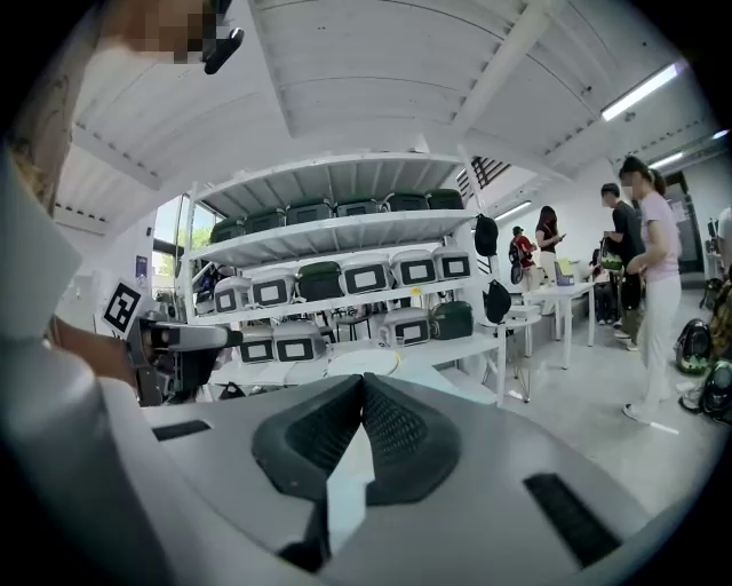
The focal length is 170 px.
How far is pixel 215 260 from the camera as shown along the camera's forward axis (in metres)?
0.995

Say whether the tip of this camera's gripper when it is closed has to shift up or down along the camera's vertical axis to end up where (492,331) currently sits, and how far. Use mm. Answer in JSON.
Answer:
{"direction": "down", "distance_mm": 259}

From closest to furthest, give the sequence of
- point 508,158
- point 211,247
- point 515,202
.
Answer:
1. point 211,247
2. point 508,158
3. point 515,202

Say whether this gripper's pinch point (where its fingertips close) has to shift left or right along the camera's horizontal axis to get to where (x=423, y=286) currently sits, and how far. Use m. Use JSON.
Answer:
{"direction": "right", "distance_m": 0.307}

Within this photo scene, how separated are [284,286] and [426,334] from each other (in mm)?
989

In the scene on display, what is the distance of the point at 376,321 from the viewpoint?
2.408m

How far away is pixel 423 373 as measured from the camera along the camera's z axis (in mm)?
703

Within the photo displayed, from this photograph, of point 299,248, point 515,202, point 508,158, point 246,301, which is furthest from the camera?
point 515,202

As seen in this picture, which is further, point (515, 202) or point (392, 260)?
point (515, 202)

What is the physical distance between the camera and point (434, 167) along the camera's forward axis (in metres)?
1.079

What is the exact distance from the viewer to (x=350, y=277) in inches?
40.25

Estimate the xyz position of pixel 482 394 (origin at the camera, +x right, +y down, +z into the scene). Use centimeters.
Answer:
(83.5, 77.2, 102.0)

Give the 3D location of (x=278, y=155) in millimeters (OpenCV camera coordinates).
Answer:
(-1029, -1539, 1560)

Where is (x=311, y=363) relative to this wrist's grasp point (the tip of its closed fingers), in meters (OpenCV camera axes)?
(-0.346, 0.411, 0.898)

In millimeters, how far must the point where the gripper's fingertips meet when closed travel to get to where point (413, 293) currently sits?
835

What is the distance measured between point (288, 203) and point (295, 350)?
94.3 cm

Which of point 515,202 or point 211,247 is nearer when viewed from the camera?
point 211,247

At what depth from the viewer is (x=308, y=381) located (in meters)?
0.778

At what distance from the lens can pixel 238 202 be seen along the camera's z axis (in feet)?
3.538

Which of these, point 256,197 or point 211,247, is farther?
point 256,197

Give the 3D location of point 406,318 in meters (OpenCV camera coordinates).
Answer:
(0.260, 0.201, 1.146)

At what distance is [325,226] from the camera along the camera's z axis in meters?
0.870

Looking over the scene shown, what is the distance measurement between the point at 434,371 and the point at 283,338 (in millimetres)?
902

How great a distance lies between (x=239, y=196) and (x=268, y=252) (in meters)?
0.487

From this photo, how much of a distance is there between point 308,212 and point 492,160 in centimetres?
456.6

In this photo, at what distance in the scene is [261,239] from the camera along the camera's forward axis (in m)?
0.853

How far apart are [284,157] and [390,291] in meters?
2.013
